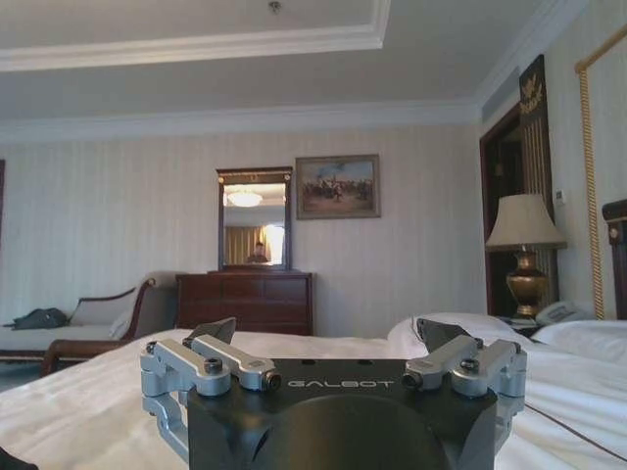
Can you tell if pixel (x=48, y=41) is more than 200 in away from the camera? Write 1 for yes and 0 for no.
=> 0
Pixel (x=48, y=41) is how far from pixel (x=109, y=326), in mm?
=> about 2267 mm
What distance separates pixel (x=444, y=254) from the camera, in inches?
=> about 134.1 in
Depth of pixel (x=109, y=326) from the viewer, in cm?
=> about 333.4 cm
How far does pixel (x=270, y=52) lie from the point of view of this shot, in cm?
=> about 270.2 cm
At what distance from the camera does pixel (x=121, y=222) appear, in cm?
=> about 369.6 cm
